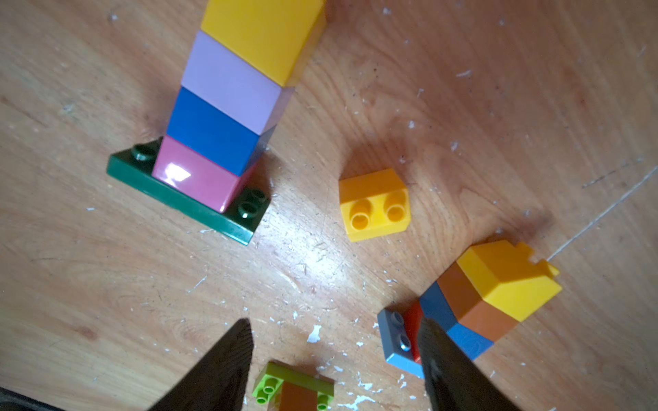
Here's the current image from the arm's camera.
Q1. Would light from a torch held at the green tower have to travel right or left across the picture to reach the yellow brick at pixel 374,204?
A1. Right.

Q2. In the camera's view, which way, left or right, should the green tower be pushed to move it toward the gripper?
A2. Right.

Q3. Which is safer from a crop that removes the top part of the photo, the green tower or the yellow brick at pixel 374,204?
A3. The yellow brick.

